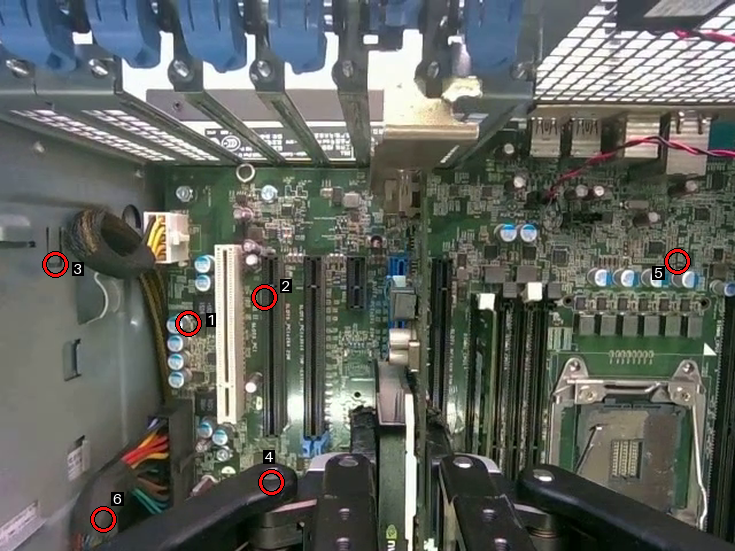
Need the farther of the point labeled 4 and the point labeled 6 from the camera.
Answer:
The point labeled 6 lies farther out.
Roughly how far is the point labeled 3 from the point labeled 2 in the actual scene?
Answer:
That's roughly 0.088 m.
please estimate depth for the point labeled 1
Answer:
Somewhere near 0.223 m.
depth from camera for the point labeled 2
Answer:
It's 0.220 m away.
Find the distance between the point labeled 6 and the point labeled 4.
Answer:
That's roughly 0.119 m.
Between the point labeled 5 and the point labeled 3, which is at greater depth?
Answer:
I think the point labeled 5.
